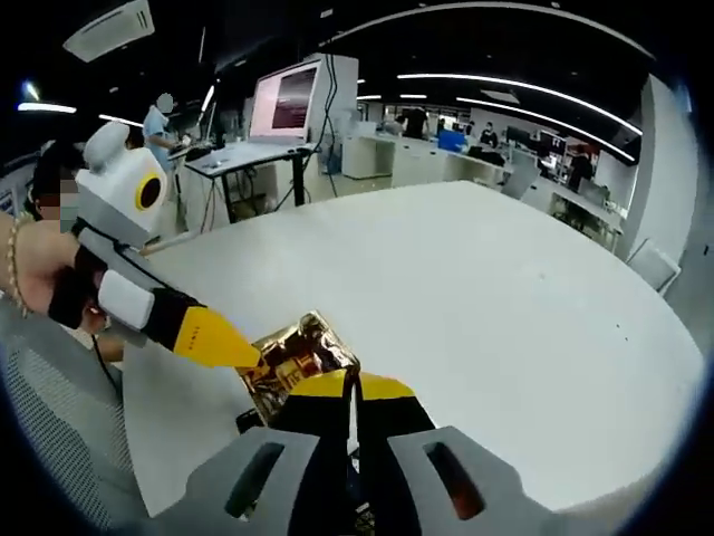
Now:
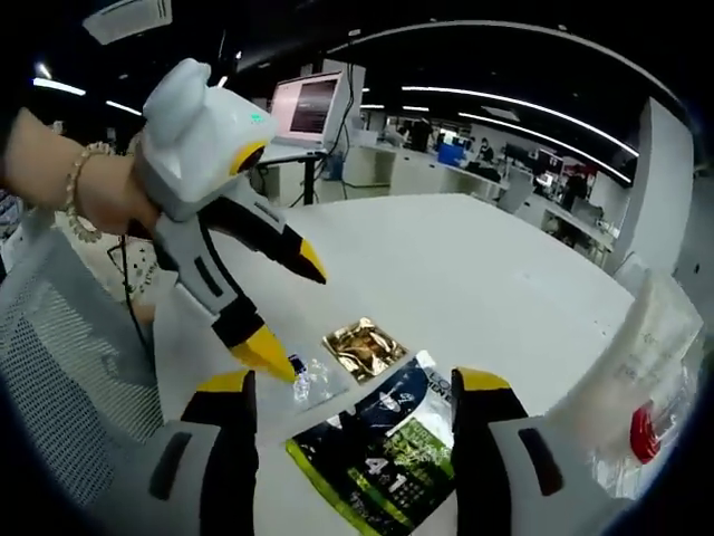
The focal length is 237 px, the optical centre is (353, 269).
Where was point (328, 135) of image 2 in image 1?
[311, 130]
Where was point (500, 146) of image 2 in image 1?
[501, 130]
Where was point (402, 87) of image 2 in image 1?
[397, 76]
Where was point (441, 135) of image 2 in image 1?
[441, 121]
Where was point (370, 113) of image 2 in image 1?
[368, 104]
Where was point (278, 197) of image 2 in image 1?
[276, 195]
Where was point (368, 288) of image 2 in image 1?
[350, 309]
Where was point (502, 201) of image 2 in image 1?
[507, 185]
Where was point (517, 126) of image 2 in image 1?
[517, 109]
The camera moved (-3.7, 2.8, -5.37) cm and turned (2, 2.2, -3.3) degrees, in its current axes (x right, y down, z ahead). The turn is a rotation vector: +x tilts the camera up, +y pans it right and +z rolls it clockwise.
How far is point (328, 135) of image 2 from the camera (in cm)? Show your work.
Match in image 1: (311, 130)
Lens distortion: too large to triangulate
Depth ~ 56.2 cm
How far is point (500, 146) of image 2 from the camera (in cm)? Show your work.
Match in image 1: (501, 130)
Lens distortion: too large to triangulate
Depth ~ 387.9 cm
